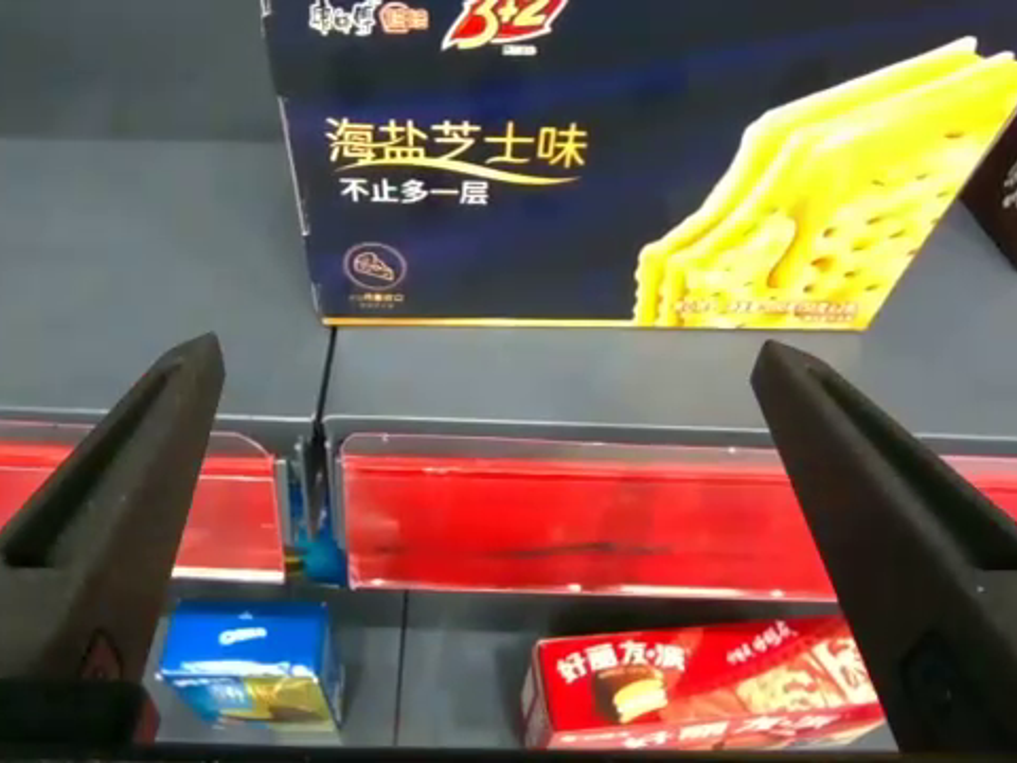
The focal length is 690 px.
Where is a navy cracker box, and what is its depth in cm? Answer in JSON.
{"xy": [585, 162], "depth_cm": 16.3}
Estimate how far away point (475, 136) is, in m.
0.16
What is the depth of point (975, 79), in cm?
14.6
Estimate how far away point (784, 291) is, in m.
0.19
